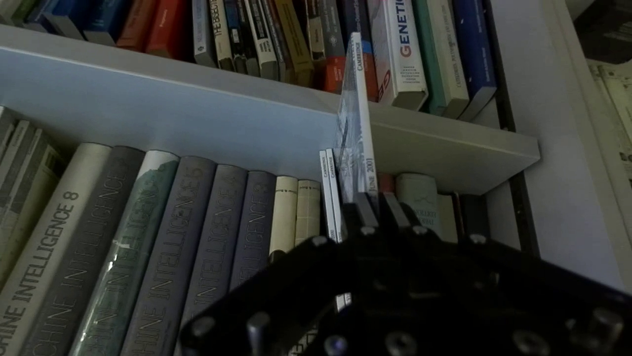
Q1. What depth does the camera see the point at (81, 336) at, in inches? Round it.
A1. 12 inches

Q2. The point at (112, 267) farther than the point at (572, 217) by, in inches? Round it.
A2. 2 inches

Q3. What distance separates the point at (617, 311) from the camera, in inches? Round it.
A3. 3 inches

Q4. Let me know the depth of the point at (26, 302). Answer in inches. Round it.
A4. 12 inches

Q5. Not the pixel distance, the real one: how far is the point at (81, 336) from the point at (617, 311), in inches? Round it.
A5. 15 inches

